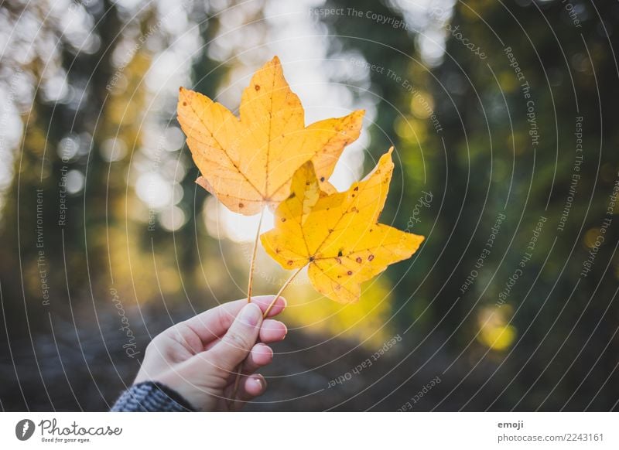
Q: Are the camera and the yellow maple leaf at [260, 141] separated by more than 210 mm? Yes or no?
A: Yes.
Q: Could you estimate how far the second yellow maple leaf at [338, 232] is from the camera? [millimeters]
A: About 533 mm.
Q: How far apart, point to point, are the second yellow maple leaf at [338, 232] and the yellow maple leaf at [260, 141]? [millimeters]
A: About 109 mm.
Q: the point at [204, 360] further than 1000 mm from cam
Yes or no?
A: No.
Q: How long would a straight line from the point at [204, 360] to the point at [245, 114] be? [millimeters]
A: About 250 mm.
Q: Please tell me the depth of the point at [321, 218] as seen from the camera. [millimeters]
A: About 523 mm.
